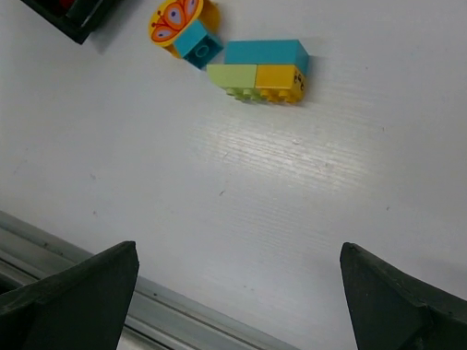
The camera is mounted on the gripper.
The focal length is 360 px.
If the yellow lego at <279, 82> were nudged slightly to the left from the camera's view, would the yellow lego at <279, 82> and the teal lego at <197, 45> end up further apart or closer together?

Closer together.

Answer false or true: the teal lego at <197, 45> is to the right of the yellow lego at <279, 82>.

False.

